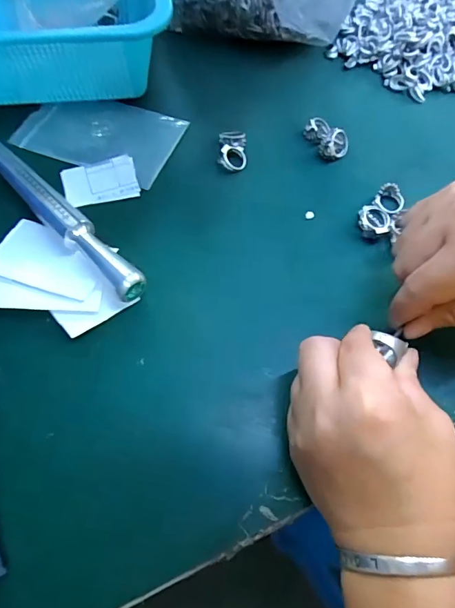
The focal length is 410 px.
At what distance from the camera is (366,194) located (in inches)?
12.84

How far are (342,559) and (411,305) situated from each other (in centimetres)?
13.3

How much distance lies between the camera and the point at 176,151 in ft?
1.094

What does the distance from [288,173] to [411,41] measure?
0.584 ft

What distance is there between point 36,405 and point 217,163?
0.727 ft

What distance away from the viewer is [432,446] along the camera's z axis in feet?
0.595

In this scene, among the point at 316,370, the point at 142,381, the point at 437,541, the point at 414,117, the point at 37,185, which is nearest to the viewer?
the point at 437,541

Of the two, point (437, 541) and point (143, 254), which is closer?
point (437, 541)

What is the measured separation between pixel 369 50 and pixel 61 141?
29.0 cm

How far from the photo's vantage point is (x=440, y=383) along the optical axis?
0.823 feet

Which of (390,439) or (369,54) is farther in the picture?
(369,54)

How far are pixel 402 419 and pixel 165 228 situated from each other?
20.6cm

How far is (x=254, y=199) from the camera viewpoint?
1.046 feet

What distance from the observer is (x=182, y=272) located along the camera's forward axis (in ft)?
0.949

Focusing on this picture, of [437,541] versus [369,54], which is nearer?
[437,541]

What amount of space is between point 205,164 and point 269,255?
0.096 meters

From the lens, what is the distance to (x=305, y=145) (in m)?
0.345

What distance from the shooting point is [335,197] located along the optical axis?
0.321 meters

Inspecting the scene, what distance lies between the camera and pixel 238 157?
329 mm

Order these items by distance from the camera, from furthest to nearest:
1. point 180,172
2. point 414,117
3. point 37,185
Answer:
point 414,117
point 180,172
point 37,185

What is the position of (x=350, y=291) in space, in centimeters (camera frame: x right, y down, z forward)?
(8.5, -0.9, 28.4)

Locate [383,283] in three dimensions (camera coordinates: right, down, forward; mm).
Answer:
(108, -14, 284)

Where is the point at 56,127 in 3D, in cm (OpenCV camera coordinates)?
(-14.3, -14.7, 34.1)
